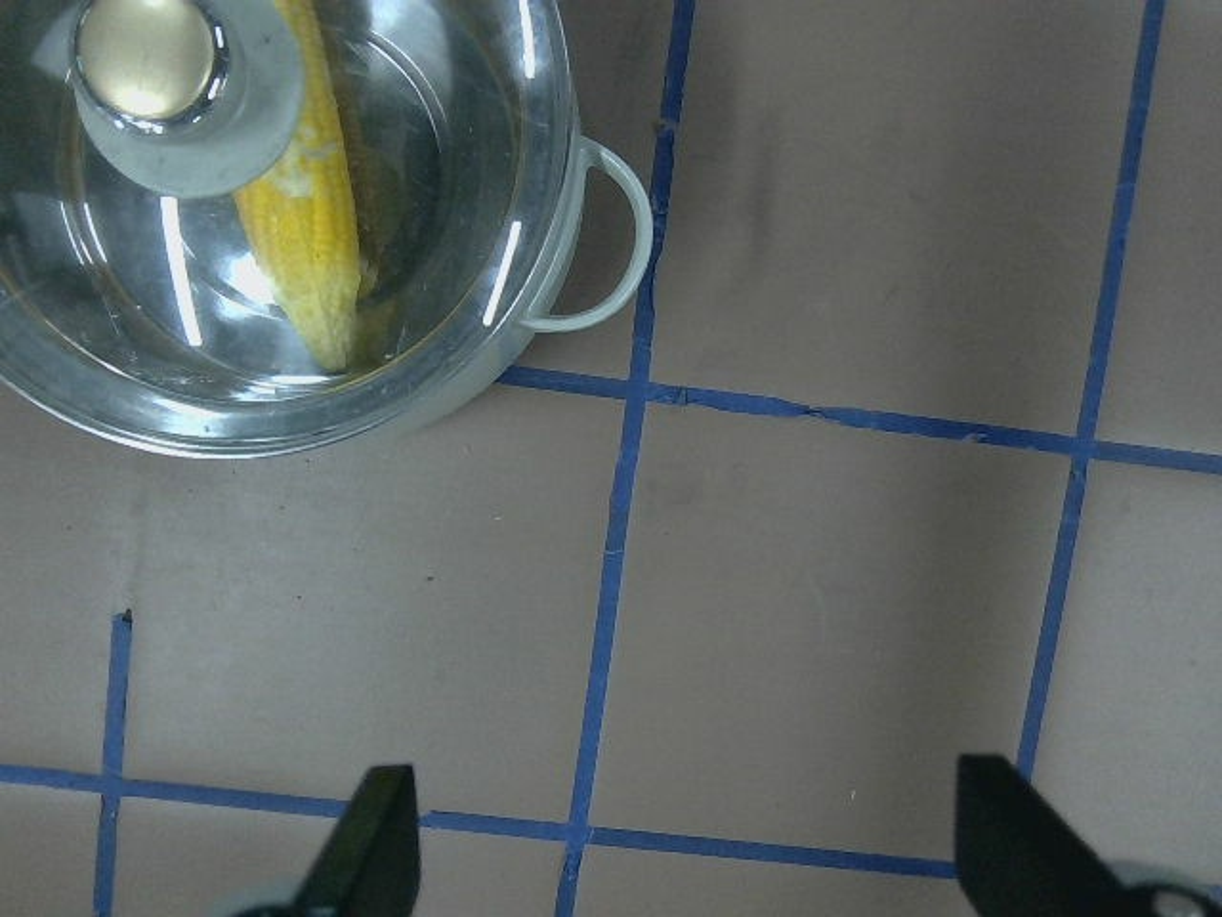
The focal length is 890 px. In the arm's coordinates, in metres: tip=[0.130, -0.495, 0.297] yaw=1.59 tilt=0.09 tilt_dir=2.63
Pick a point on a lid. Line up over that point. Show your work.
Lid: pixel (264, 201)
Going straight down, the gripper lands at: (615, 549)
Error right in the picture ≈ -0.134 m
Error up in the picture ≈ 0.152 m
Picture right, in the arm's axes = (cos(yaw), sin(yaw)) = (cos(1.59), sin(1.59)) = (-0.019, 1.000)
Picture up, in the arm's axes = (-sin(yaw), cos(yaw)) = (-1.000, -0.019)
Move = error right · picture right + error up · picture up = -0.134 · (-0.019, 1.000) + 0.152 · (-1.000, -0.019) = (-0.149, -0.137) m
Target = tip + move = (0.130, -0.495) + (-0.149, -0.137) = (-0.019, -0.632) m
Distance to move = √((-0.149)² + (-0.137)²) = 0.202 m
Lined up to begin with (within 0.02 m)? 0.202 ≥ 0.02, so no
